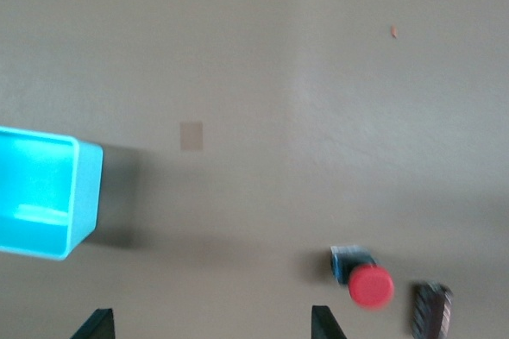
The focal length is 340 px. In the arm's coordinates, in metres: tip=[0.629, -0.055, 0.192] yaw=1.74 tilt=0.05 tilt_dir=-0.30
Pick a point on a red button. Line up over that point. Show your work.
Red button: at (369, 284)
Spot straight below the gripper: (230, 221)
Offset right in the picture ≈ 0.126 m
Offset up in the picture ≈ -0.044 m
Picture right, in the arm's axes = (cos(yaw), sin(yaw)) = (cos(1.74), sin(1.74)) = (-0.168, 0.986)
Picture up, in the arm's axes = (-sin(yaw), cos(yaw)) = (-0.986, -0.168)
Move = offset right × picture right + offset up × picture up = 0.126 × (-0.168, 0.986) + (-0.044) × (-0.986, -0.168) = (0.022, 0.132) m
Goal = tip + move = (0.629, -0.055) + (0.022, 0.132) = (0.651, 0.077) m
Distance to move = √(0.022² + 0.132²) = 0.134 m
Lined up before moving (within 0.02 m)? 0.134 ≥ 0.02, so no
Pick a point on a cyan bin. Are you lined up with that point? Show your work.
Cyan bin: at (28, 185)
Spot straight below the gripper: (230, 221)
Offset right in the picture ≈ -0.222 m
Offset up in the picture ≈ 0.044 m
Picture right, in the arm's axes = (cos(yaw), sin(yaw)) = (cos(1.74), sin(1.74)) = (-0.168, 0.986)
Picture up, in the arm's axes = (-sin(yaw), cos(yaw)) = (-0.986, -0.168)
Move = offset right × picture right + offset up × picture up = -0.222 × (-0.168, 0.986) + 0.044 × (-0.986, -0.168) = (-0.006, -0.226) m
Goal = tip + move = (0.629, -0.055) + (-0.006, -0.226) = (0.623, -0.281) m
Distance to move = √((-0.006)² + (-0.226)²) = 0.226 m
Lined up (within 0.02 m)? 0.226 ≥ 0.02, so no
